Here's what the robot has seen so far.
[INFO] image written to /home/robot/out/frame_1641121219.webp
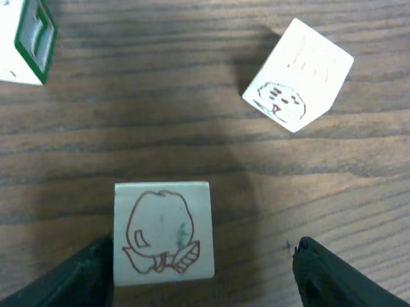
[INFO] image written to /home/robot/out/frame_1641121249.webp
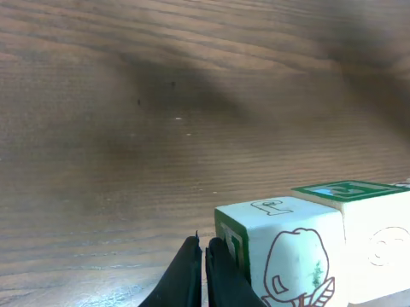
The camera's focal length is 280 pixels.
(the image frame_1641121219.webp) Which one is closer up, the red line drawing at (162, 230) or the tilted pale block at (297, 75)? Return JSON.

{"value": "red line drawing"}

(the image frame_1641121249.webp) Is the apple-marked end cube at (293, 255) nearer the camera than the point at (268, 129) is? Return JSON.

{"value": true}

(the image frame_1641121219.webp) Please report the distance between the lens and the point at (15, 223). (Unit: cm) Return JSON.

{"value_cm": 10.4}

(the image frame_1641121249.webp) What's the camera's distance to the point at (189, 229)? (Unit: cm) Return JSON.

{"value_cm": 23.5}

